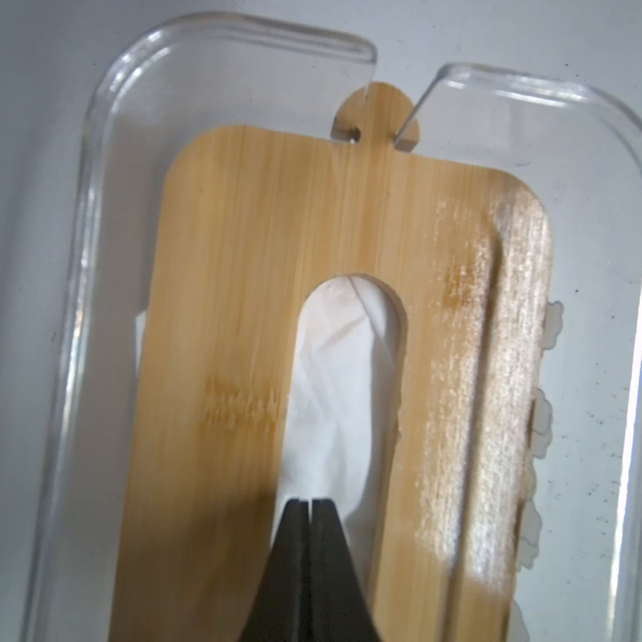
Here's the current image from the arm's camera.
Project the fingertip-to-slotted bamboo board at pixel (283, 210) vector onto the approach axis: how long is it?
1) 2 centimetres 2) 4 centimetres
2)
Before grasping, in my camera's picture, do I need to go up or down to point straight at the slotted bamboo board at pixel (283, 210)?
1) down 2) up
2)
